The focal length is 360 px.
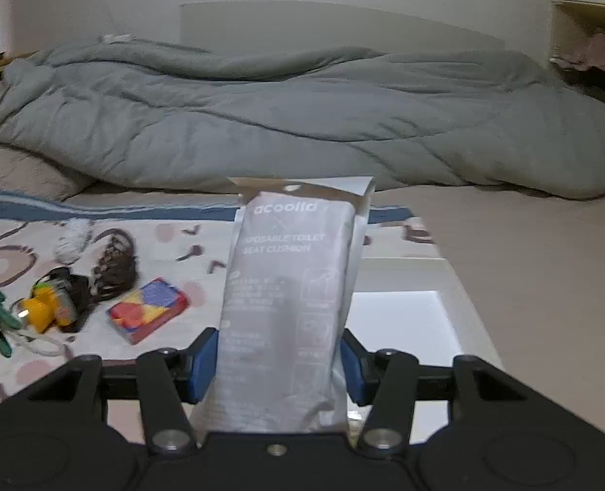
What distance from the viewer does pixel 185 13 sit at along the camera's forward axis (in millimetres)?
969

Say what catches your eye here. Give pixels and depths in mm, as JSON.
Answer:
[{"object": "grey toilet-seat-cushion packet", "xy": [289, 293], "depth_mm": 132}, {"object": "white box", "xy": [398, 313], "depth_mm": 427}]

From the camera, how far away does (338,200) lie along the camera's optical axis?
0.145 metres

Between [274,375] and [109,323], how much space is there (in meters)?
0.354

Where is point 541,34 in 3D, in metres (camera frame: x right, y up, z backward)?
(0.976, 0.838, -1.022)

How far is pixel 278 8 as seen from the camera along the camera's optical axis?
98.4cm

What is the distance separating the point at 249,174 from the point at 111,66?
0.516 m

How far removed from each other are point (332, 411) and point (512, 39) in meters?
1.497

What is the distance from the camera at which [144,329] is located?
14.83 inches

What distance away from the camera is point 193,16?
0.977m

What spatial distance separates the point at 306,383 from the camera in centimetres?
11.8

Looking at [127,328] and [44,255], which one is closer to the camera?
[127,328]

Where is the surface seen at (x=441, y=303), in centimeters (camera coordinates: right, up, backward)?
(18.0, -7.4, -44.0)

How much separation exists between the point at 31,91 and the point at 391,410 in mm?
864

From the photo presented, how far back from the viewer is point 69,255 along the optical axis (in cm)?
47.0

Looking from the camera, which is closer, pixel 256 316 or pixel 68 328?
pixel 256 316

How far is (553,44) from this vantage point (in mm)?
1024

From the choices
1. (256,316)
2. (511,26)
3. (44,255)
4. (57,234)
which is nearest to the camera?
(256,316)
